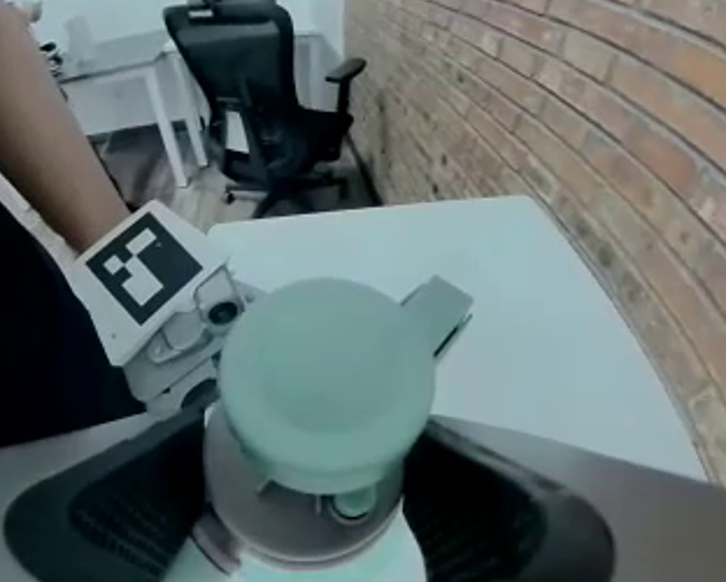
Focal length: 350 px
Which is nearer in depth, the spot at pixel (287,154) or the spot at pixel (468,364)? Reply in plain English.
The spot at pixel (468,364).
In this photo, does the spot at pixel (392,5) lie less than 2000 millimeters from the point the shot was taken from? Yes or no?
Yes
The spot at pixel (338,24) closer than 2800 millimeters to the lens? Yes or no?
Yes
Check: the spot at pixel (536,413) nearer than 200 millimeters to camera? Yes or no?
No
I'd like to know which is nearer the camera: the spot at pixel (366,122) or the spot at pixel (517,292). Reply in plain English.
That's the spot at pixel (517,292).
